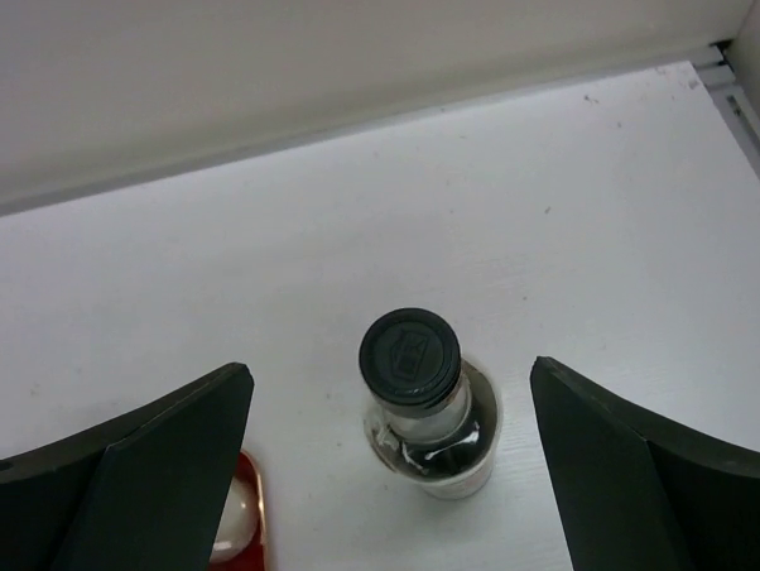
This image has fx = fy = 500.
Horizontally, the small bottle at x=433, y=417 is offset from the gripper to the right.
